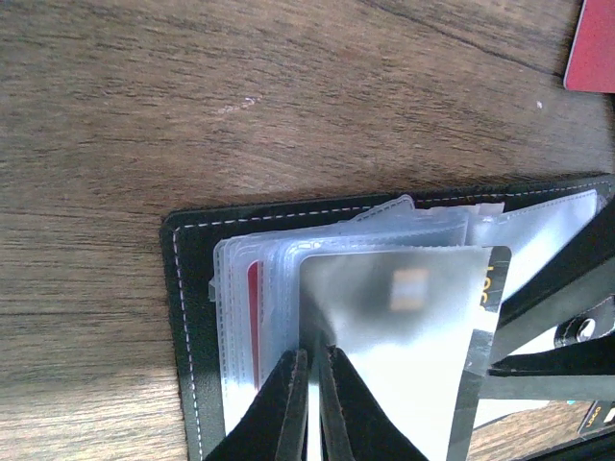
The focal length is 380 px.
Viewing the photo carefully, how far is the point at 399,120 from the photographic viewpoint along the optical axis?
97mm

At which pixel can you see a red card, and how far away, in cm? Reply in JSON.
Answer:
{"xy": [254, 317], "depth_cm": 9.0}

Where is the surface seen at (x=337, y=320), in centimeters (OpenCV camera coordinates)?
(0.6, 2.1, 9.1)

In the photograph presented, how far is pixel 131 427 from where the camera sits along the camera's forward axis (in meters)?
0.10

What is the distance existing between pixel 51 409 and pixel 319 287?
2.77 inches

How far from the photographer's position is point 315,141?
0.295 ft

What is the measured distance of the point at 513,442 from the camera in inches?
7.48

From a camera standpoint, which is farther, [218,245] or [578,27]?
[578,27]

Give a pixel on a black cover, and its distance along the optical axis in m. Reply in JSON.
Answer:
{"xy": [187, 317], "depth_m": 0.090}

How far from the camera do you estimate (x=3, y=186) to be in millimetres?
69

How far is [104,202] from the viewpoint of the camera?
7.7cm

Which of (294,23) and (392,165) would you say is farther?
(392,165)

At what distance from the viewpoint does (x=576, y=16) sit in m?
0.11

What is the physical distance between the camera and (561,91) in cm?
11.5

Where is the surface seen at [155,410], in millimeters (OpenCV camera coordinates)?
(-42, 47, 100)

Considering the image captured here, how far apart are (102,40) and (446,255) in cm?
8.4

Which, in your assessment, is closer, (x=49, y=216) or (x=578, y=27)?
(x=49, y=216)

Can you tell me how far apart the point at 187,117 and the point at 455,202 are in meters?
0.08

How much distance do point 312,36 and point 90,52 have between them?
44 millimetres
